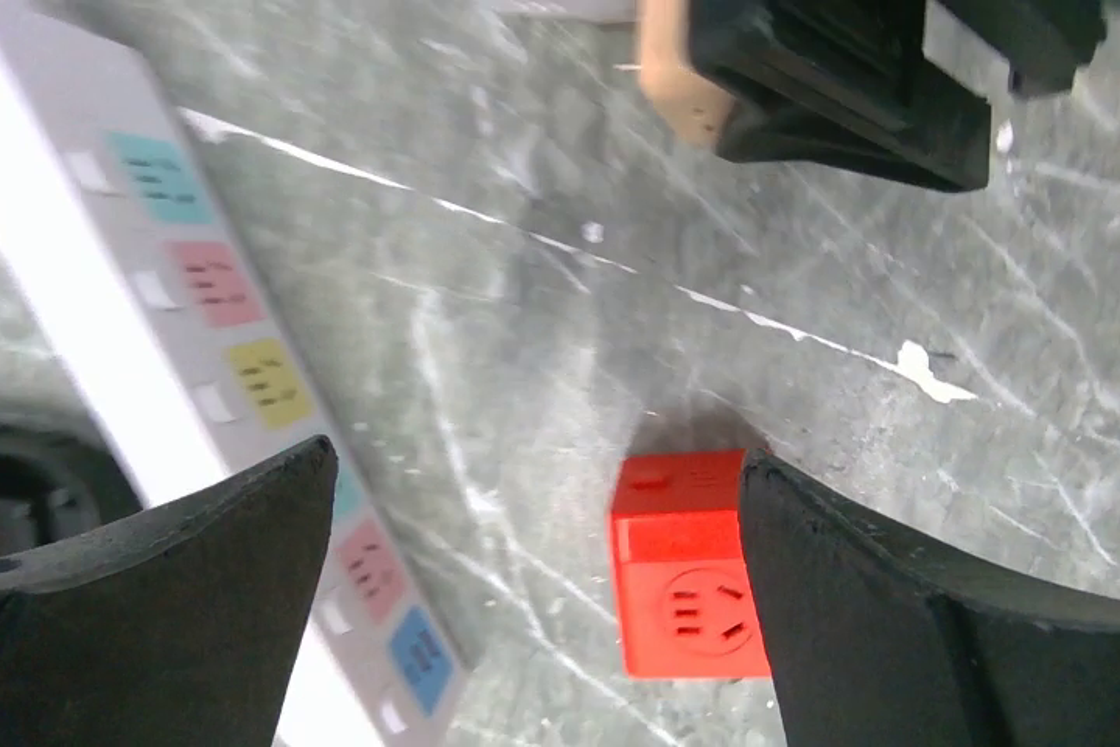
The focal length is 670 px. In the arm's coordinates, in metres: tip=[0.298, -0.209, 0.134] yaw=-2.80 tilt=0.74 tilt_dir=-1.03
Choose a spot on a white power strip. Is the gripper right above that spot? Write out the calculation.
White power strip: pixel (69, 156)
Going straight down, the gripper lands at: (603, 373)
Offset right in the image ~ -0.161 m
Offset up in the image ~ 0.075 m
Image right, in the arm's axes = (cos(yaw), sin(yaw)) = (cos(-2.80), sin(-2.80)) = (-0.942, -0.335)
Image up, in the arm's axes = (-sin(yaw), cos(yaw)) = (0.335, -0.942)
Move = offset right * image right + offset up * image up = -0.161 * (-0.942, -0.335) + 0.075 * (0.335, -0.942) = (0.177, -0.017) m
Target = tip + move = (0.298, -0.209) + (0.177, -0.017) = (0.475, -0.226) m
Distance to move = sqrt(0.177**2 + (-0.017)**2) = 0.178 m
Lined up (within 0.02 m)? 0.178 >= 0.02, so no
